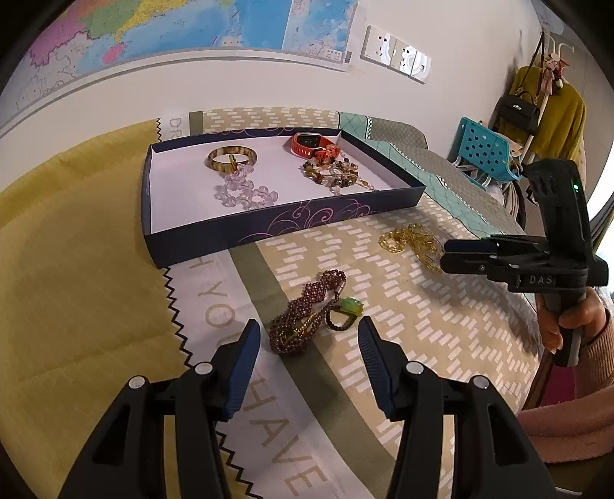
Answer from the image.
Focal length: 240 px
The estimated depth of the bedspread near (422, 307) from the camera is 16.9 centimeters.
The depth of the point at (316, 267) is 17.7 centimeters.
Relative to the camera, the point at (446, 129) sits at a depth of 64.2 centimeters.
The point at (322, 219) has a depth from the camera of 20.2 centimeters.
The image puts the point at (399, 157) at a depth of 40.0 centimeters.
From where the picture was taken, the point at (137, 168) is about 23.4 centimeters away.
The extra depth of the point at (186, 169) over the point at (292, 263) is 5.9 centimeters.
